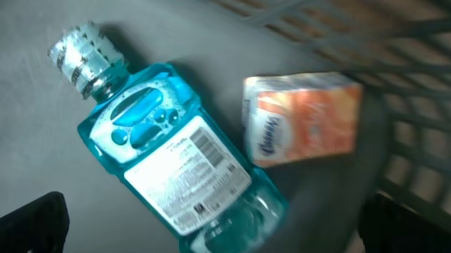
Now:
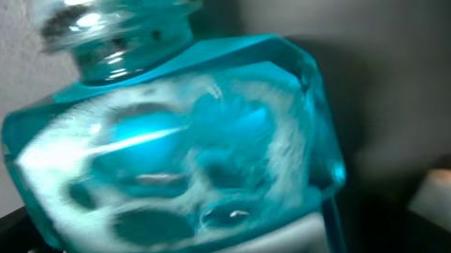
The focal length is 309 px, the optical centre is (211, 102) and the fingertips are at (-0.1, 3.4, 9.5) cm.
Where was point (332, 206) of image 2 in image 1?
[202, 111]
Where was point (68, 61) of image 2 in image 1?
[92, 99]
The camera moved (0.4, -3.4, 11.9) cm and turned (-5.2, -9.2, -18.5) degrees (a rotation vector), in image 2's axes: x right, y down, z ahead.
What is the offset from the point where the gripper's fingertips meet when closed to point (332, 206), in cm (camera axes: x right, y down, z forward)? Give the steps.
Same point in image 1: (202, 111)
Lens distortion: small
Without the rotation = (202, 111) rotated by (5.2, 9.2, 18.5) degrees = (253, 88)
Disparity in y = 88 - 206 = -118 px
Pixels from centre = 88 - 102 = -14 px
Depth = (focal length × move down - pixels from centre × move ahead) / disparity = (309 × (-3.4) - (-14) × 11.9) / (-118) = (-1050.6 - (-166.6)) / (-118) = -884 / (-118) = 7.5 cm
Right of the camera = (x - centre x) × depth / focal length = (332 - 211) × 7.5 / 309 = 2.9 cm
Down from the camera = (y - centre y) × depth / focal length = (206 - 102) × 7.5 / 309 = 2.5 cm
From the fingertips = (right, down, depth) - fingertips = (2.9, 2.5, 7.5) - (-0.1, 3.4, 9.5) = (3.0, -0.9, -2.0) cm
If I closed now, would that point be between the fingertips? maybe
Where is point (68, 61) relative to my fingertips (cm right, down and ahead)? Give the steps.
Same point in image 1: (92, 99)
Lens distortion: small
Without the rotation = (92, 99) rotated by (5.2, 9.2, 18.5) degrees = (156, 43)
Disparity in x = 156 - 68 = 88 px
Pixels from centre = 156 - 211 = -55 px
Depth = (focal length × move right - pixels from centre × move ahead) / disparity = (309 × 0.4 - (-55) × 11.9) / 88 = (123.6 - (-654.5)) / 88 = 778.1 / 88 = 8.8 cm
Right of the camera = (x - centre x) × depth / focal length = (68 - 211) × 8.8 / 309 = -4.1 cm
Down from the camera = (y - centre y) × depth / focal length = (61 - 102) × 8.8 / 309 = -1.2 cm
From the fingertips = (right, down, depth) - fingertips = (-4.1, -1.2, 8.8) - (-0.1, 3.4, 9.5) = (-4.0, -4.6, -0.7) cm
If I closed now, would that point be between the fingertips? no
